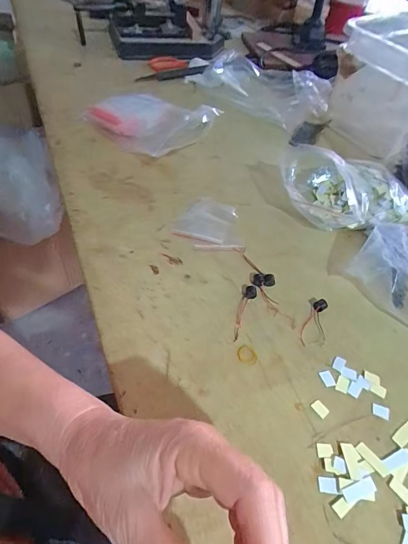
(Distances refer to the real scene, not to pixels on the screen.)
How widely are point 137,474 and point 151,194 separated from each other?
14.34 inches

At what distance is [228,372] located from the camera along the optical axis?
1.067 feet

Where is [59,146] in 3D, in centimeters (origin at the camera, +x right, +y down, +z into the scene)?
(-21.7, -18.9, 53.8)

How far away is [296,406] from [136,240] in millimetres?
251

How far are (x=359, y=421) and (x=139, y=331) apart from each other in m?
0.213

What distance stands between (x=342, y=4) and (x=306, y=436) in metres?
1.408

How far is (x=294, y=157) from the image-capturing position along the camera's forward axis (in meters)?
0.469

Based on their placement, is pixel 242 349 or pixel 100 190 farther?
pixel 100 190

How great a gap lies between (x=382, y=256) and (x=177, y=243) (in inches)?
9.06

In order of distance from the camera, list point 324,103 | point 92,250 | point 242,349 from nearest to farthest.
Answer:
1. point 242,349
2. point 92,250
3. point 324,103

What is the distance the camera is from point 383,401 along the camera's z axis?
32.8 centimetres

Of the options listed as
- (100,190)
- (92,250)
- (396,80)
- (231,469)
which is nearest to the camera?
(231,469)

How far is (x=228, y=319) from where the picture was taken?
14.39 inches

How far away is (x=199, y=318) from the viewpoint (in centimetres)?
36.5

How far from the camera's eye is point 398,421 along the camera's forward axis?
12.49 inches

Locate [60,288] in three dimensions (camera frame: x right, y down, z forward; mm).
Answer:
(-467, 52, 1166)

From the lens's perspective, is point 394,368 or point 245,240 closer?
point 394,368

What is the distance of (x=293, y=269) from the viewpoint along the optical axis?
41.8 centimetres

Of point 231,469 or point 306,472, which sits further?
point 306,472

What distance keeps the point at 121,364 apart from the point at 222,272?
15.4 cm

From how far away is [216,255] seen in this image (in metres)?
0.423

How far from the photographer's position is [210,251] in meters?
0.426

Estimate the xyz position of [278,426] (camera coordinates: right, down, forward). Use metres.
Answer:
(0.063, 0.131, 0.304)
